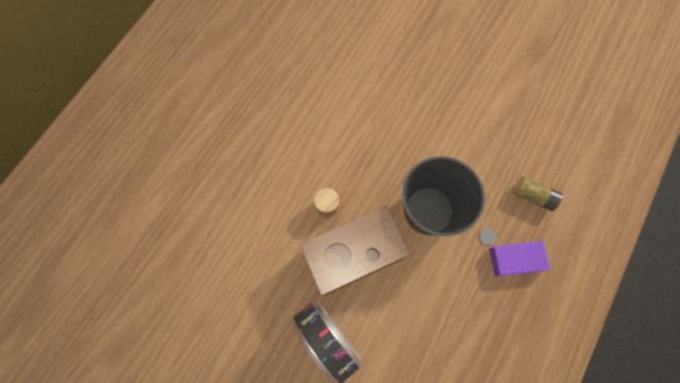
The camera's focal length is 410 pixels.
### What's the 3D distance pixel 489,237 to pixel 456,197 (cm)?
about 7 cm

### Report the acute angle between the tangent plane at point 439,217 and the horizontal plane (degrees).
about 0 deg

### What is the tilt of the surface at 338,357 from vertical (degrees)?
about 65 deg

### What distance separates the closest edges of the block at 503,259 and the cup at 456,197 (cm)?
about 5 cm

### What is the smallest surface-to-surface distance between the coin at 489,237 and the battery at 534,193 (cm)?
about 5 cm

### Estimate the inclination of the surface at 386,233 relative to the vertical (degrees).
about 90 deg

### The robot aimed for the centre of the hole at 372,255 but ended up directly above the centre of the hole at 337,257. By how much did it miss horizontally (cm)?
about 4 cm

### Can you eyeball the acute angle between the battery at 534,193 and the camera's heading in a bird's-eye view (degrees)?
about 64 deg

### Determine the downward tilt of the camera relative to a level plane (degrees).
about 75 deg

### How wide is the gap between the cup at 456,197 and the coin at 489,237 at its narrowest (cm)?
about 4 cm

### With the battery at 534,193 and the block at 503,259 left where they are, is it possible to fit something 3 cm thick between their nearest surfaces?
yes

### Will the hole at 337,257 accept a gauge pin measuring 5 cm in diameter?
no

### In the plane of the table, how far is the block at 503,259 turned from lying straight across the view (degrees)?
about 6 deg

